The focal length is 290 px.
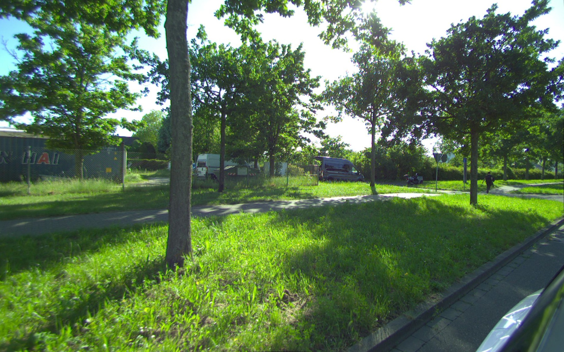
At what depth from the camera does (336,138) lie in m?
47.7

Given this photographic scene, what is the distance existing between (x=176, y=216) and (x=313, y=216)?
11.4ft

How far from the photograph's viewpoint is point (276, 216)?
7.52 meters

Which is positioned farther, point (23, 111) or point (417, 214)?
point (23, 111)

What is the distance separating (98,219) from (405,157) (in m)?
40.2

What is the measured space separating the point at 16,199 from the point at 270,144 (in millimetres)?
13878

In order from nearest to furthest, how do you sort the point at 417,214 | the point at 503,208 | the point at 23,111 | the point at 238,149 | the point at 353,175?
the point at 417,214
the point at 503,208
the point at 23,111
the point at 238,149
the point at 353,175

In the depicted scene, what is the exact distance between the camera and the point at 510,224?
7.43 meters

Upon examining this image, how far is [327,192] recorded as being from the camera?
14313 mm

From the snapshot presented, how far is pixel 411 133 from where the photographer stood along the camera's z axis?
1346 centimetres

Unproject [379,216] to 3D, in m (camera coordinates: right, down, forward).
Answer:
(2.89, 1.19, 8.28)

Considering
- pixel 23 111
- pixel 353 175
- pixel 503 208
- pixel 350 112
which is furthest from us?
pixel 353 175

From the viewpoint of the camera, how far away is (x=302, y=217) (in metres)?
7.61

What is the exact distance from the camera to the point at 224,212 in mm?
8192

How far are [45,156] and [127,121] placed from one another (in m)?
8.41

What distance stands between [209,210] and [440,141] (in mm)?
31278

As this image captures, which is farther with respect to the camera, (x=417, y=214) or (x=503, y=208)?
(x=503, y=208)

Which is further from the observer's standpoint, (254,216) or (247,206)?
(247,206)

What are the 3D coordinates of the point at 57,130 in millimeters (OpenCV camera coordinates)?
(-9386, -1742, 12417)

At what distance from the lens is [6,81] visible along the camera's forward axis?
1126 cm

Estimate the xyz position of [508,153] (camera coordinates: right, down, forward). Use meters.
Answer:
(31.29, -2.47, 39.60)

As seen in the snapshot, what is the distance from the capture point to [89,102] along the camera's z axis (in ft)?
40.8

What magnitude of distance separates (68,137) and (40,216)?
8.77 metres
